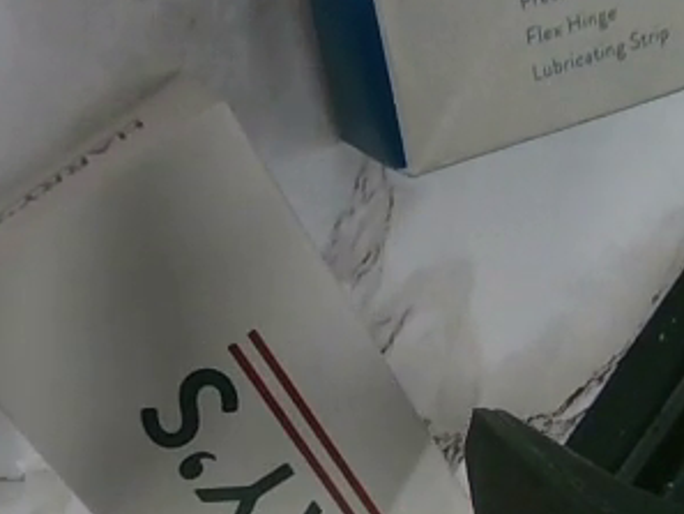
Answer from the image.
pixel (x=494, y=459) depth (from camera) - 13.7 centimetres
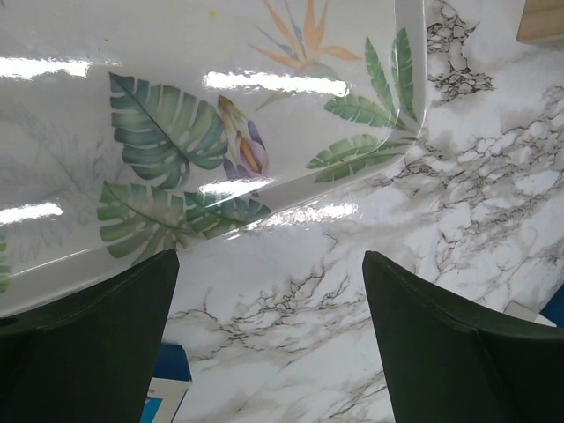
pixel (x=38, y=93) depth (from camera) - 15.6 centimetres
